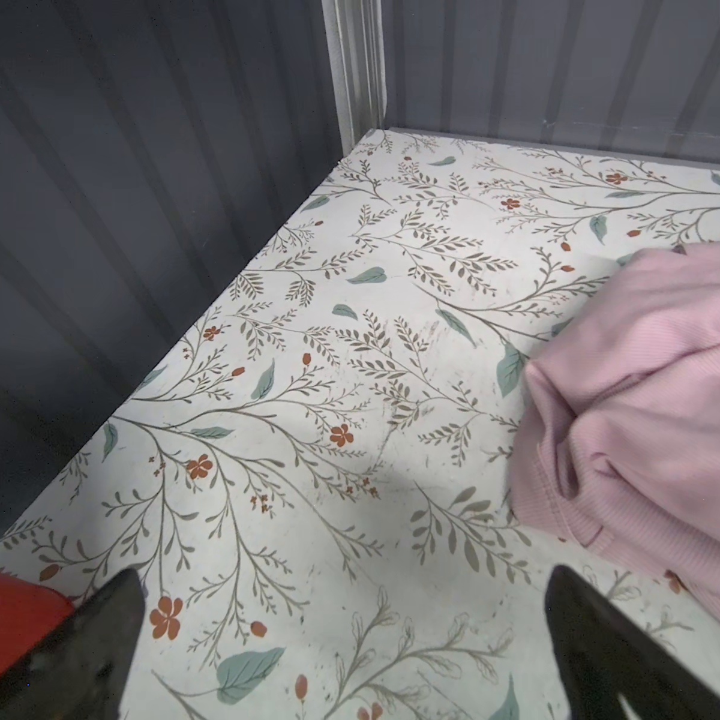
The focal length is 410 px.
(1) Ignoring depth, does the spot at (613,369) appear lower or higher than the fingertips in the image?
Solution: The spot at (613,369) is higher in the image.
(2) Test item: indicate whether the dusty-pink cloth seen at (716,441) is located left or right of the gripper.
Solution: In the photo, the dusty-pink cloth is found to the right of the gripper.
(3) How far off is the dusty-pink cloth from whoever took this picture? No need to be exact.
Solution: The dusty-pink cloth appears at a camera distance of 16 centimeters.
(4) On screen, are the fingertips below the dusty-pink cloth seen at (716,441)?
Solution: Yes.
